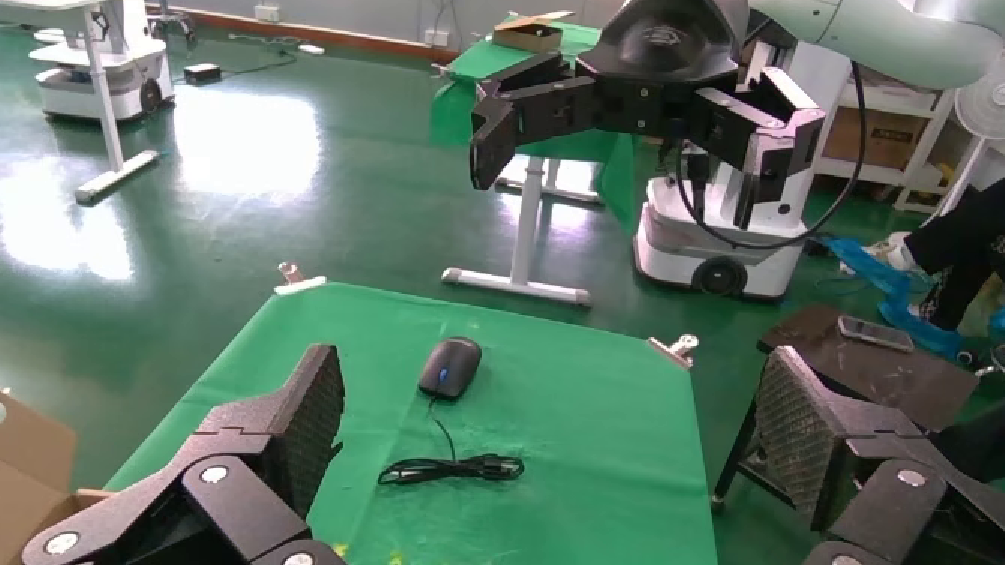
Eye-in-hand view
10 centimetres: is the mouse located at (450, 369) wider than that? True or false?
false
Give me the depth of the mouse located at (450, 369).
~78.0 centimetres
